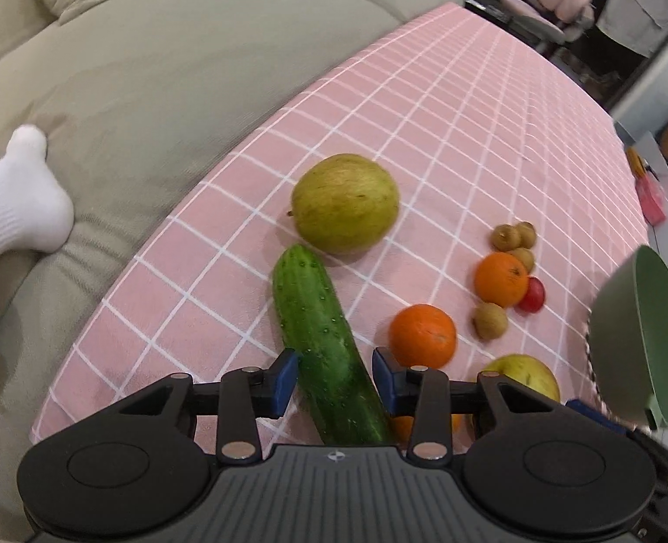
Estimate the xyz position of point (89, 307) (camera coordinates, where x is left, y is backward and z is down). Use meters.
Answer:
(0.183, -0.191, 0.026)

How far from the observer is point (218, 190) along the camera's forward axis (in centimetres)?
23.3

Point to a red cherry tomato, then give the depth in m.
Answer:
[533,295], 0.236 m

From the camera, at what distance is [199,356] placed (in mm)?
182

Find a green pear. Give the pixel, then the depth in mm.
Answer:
[345,203], 185 mm

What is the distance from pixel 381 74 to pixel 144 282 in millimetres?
353

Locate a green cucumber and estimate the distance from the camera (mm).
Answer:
(321,336), 169 mm

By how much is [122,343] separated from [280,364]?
0.126 m

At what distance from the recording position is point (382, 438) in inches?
5.61

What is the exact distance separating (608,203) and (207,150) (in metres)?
0.583

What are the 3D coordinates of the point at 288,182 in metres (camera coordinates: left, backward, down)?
(0.036, -0.249, -0.070)

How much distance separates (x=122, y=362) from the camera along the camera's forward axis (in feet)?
0.552

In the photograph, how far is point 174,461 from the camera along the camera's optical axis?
0.052 meters

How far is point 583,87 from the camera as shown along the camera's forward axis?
208.1 centimetres

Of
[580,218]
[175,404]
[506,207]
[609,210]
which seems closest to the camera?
[175,404]

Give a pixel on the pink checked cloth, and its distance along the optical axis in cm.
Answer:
[443,130], 32.7 cm

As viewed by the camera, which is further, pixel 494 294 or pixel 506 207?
pixel 506 207

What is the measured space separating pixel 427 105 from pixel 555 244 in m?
0.219

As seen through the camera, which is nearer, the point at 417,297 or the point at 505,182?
the point at 417,297

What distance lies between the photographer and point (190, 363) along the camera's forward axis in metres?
0.179

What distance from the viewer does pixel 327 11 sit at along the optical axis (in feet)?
1.418

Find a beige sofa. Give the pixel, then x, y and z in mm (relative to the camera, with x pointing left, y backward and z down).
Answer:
[137, 95], at (203, -255, -183)
